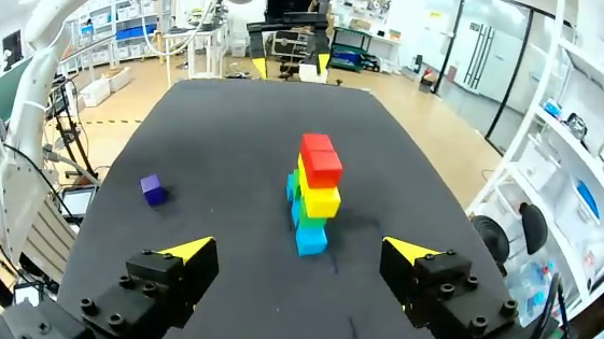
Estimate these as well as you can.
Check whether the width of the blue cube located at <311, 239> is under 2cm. no
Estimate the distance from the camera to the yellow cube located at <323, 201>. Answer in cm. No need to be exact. 23cm
